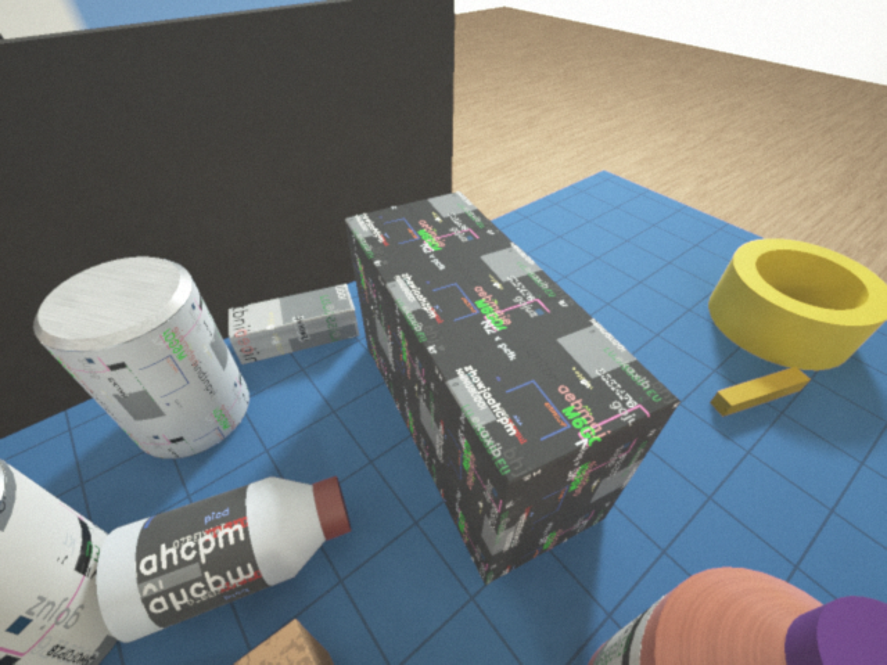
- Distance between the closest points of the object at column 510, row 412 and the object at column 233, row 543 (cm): 5.3
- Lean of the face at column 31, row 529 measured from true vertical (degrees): 0
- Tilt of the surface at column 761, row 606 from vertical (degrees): 37
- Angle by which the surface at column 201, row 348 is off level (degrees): 90
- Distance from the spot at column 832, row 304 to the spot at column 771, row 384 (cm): 12.1
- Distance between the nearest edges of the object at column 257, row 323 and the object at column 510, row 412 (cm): 1.5
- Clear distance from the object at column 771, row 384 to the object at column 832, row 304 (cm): 1.3
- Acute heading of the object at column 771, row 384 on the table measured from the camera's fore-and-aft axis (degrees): 71
